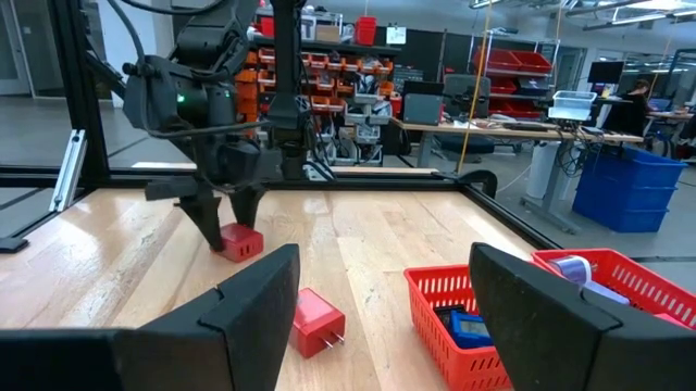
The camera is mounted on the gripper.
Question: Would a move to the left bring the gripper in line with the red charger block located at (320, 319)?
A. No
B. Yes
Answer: B

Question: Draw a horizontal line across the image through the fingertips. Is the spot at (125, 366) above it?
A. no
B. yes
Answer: A

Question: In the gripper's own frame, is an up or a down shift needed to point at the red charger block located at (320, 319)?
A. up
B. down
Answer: B

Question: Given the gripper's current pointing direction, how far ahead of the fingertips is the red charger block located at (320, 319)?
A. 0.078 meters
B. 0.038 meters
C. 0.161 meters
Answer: C

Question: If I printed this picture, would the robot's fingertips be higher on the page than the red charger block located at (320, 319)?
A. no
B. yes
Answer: B

